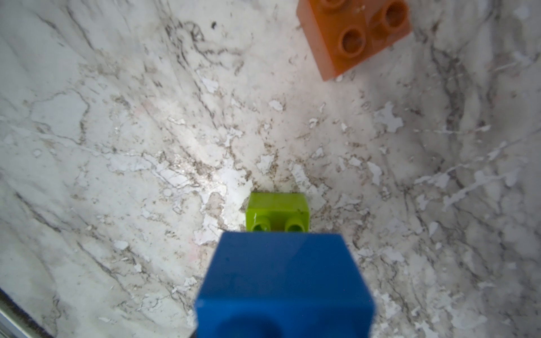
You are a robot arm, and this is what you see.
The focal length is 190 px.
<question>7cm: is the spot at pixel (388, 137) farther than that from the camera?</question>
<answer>yes</answer>
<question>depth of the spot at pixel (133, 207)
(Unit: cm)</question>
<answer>11.4cm</answer>
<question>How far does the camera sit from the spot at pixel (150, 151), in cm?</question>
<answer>10.4cm</answer>
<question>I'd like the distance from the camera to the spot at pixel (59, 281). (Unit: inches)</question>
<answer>5.1in</answer>
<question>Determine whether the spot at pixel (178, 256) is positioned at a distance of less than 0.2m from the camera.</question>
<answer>yes</answer>
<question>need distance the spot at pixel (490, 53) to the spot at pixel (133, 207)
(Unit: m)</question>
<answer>0.203m</answer>
